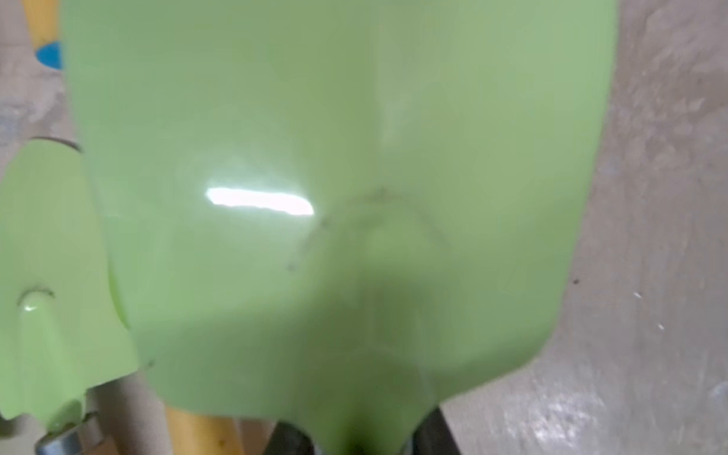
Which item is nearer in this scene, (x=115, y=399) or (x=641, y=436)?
(x=641, y=436)

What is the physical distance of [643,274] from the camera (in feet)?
0.434

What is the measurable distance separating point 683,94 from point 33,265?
24.4cm

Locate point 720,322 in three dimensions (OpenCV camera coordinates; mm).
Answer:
(112, 27, 130)

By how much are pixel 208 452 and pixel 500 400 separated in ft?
0.311

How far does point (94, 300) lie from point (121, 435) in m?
0.051

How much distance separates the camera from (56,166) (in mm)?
158

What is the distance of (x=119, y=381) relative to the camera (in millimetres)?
159

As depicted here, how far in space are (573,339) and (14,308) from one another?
0.202m

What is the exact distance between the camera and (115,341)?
0.144 m

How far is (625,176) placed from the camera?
5.18 inches

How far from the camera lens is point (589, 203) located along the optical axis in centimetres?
13.3

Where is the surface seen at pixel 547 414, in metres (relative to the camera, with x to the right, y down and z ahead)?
(0.060, 0.057, 0.138)

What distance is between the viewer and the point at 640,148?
13.1 centimetres

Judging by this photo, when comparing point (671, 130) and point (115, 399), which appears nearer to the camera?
point (671, 130)

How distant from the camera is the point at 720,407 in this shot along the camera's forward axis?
0.431 feet

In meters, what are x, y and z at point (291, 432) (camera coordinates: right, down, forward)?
(-0.014, 0.036, 0.080)

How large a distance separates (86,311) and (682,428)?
0.203 metres

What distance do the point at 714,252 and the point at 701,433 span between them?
0.053m

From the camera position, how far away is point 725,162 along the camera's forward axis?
0.128 m
